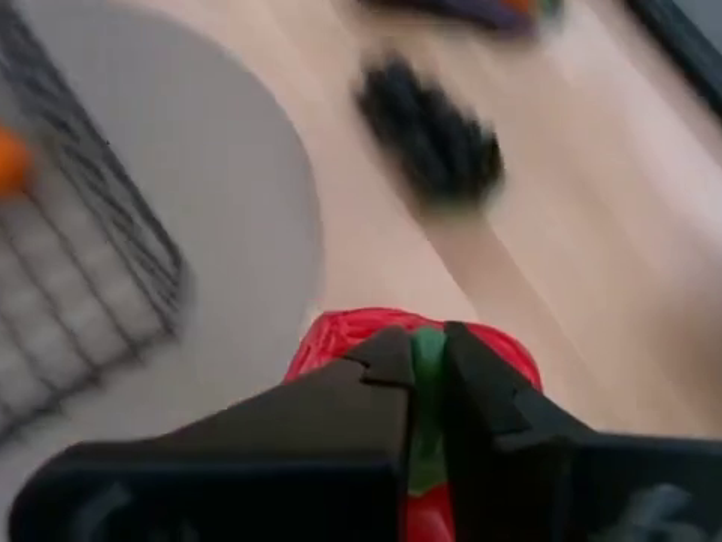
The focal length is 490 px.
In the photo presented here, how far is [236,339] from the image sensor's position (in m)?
0.32

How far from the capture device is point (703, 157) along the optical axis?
15.25 inches

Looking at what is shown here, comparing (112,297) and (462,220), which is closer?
(112,297)

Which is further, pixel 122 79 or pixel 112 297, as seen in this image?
pixel 122 79

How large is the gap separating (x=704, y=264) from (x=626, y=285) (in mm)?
68

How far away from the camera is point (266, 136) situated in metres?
0.36

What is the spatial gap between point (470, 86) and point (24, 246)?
34.3 centimetres

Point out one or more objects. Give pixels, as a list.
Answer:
- red pepper (342,339)

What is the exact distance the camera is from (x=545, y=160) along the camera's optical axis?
1.232 feet

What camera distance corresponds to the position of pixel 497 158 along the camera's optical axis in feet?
1.11

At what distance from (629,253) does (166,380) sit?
0.34 meters

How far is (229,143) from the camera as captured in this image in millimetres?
358

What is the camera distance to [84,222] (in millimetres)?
332

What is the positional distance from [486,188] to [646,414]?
0.622 feet

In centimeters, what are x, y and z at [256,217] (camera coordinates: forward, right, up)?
(34.4, -7.3, 3.8)

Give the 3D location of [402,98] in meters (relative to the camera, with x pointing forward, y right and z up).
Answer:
(0.338, 0.029, 0.120)

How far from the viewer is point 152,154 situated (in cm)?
35.1
